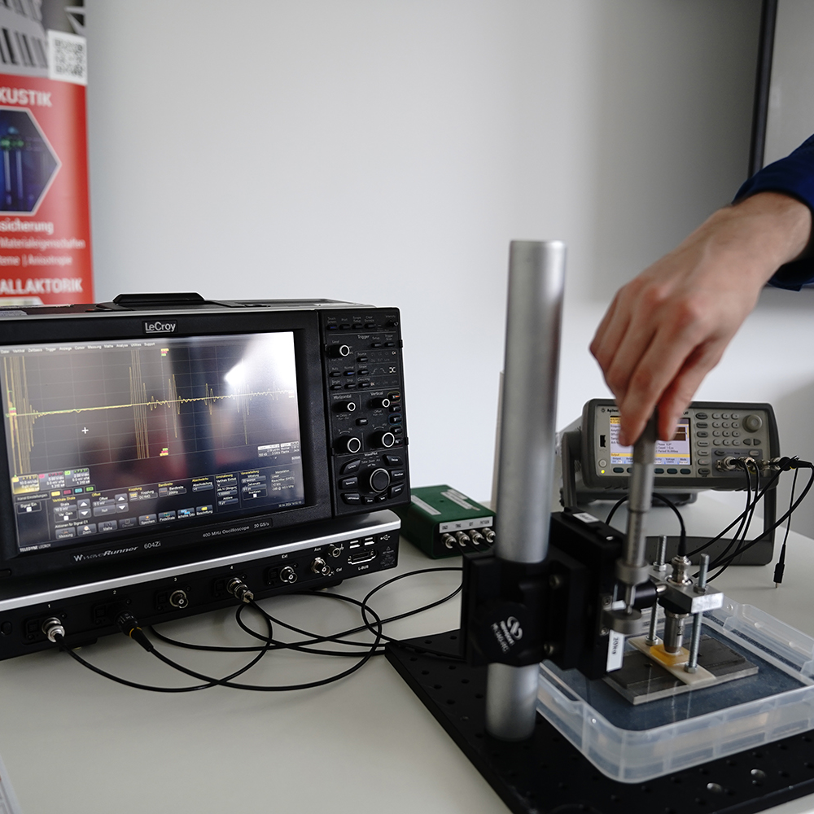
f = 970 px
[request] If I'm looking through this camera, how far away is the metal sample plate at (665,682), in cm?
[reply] 66.5 cm
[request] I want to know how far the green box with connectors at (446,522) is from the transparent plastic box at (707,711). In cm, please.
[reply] 36.1 cm
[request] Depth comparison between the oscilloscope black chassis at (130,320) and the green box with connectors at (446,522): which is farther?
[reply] The green box with connectors
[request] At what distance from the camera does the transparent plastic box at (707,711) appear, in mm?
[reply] 641 mm
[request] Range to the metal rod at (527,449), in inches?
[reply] 23.5 in
